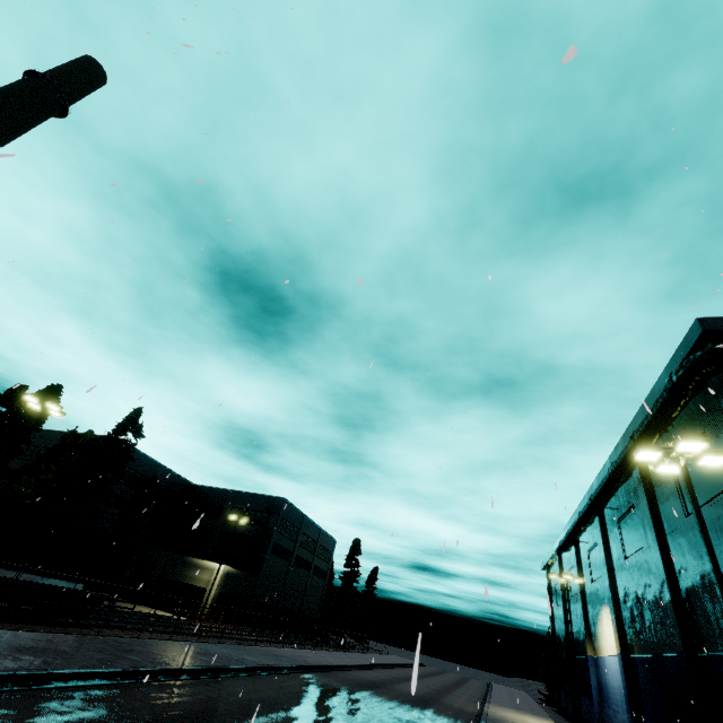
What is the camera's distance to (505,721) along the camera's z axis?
23328 mm

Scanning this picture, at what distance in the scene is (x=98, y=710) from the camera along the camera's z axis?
31.1 ft

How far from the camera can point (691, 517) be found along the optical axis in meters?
16.9

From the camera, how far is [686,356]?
15695 millimetres

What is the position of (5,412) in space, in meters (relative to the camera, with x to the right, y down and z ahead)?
(-31.61, 4.56, 32.06)

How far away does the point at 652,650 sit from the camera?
20.7 metres

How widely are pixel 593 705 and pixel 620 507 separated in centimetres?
1827

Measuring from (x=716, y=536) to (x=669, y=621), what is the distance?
6183 mm

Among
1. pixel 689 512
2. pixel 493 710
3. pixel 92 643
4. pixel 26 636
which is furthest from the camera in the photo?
pixel 493 710

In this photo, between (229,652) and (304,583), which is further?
(304,583)

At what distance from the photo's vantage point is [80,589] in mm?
17609

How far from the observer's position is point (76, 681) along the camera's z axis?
10.9 metres

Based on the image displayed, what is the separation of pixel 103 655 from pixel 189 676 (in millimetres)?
3483

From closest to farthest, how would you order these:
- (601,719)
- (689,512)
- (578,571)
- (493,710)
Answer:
(689,512), (493,710), (601,719), (578,571)

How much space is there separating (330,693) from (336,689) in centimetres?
175

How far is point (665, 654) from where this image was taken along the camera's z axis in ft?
62.9

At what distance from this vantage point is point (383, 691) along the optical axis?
24422 mm

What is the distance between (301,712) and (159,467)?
44.5 metres

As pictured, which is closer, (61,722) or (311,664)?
(61,722)

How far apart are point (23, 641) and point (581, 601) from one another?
40.6 meters

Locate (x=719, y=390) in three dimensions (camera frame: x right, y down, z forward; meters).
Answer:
(14.08, 1.13, 14.23)

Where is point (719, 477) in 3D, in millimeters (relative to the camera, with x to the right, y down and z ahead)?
(15029, 4867, 15195)

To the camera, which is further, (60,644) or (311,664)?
(311,664)
